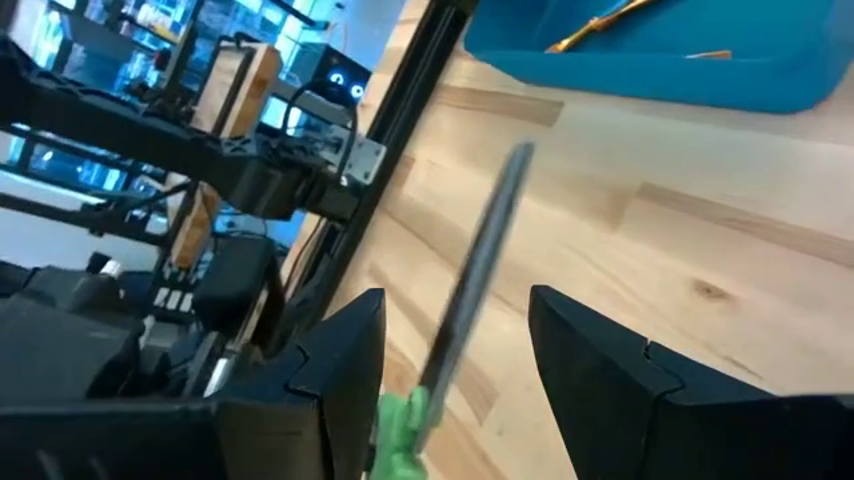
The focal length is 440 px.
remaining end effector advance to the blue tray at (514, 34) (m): 0.333
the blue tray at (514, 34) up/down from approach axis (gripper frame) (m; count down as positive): -0.089
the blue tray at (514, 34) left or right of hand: right
